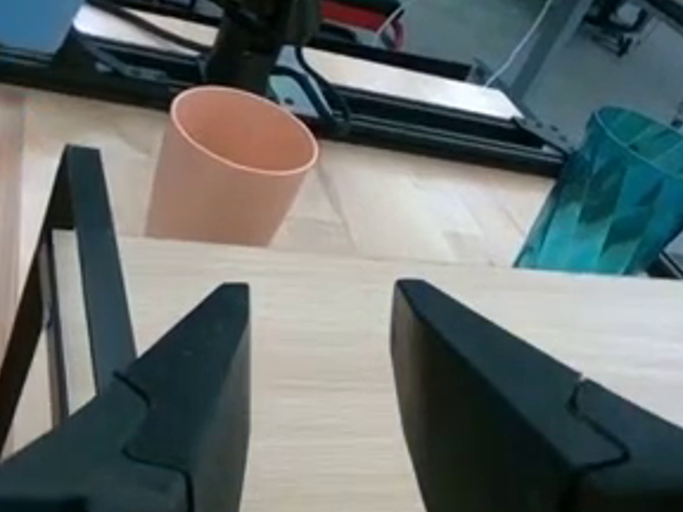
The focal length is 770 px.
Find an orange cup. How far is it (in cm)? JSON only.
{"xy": [219, 174], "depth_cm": 35.6}
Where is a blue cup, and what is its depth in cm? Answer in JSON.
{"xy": [639, 178], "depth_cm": 45.7}
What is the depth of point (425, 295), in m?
0.099
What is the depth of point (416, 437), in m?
0.092
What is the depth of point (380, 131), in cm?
69.2
